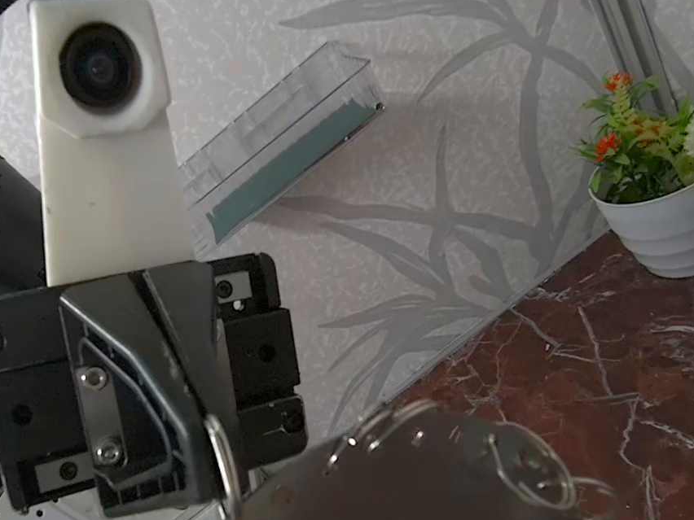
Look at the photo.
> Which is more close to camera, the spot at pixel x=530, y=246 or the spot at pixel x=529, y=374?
the spot at pixel x=529, y=374
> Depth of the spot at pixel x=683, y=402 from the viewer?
about 22.1in
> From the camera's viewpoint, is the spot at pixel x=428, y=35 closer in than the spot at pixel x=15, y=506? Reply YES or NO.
NO
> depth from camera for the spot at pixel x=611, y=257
about 30.0in
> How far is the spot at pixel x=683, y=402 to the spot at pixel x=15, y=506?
about 22.8in
